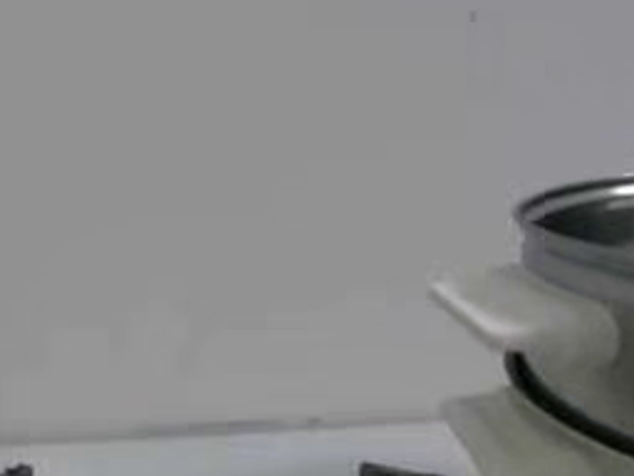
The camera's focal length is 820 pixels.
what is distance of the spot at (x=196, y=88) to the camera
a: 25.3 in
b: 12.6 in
a
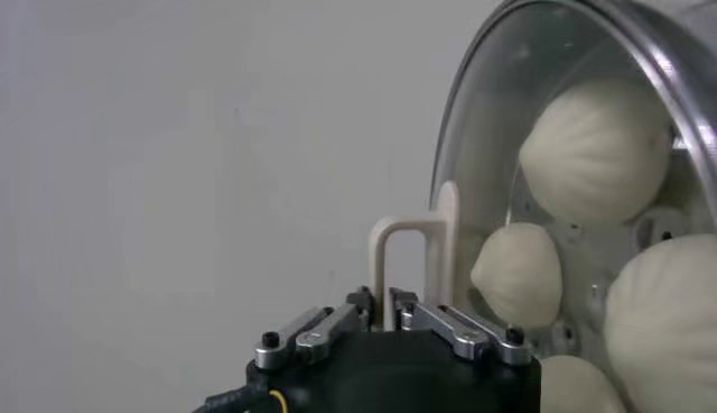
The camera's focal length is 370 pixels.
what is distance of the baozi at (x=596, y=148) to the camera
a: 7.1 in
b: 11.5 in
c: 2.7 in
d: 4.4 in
a
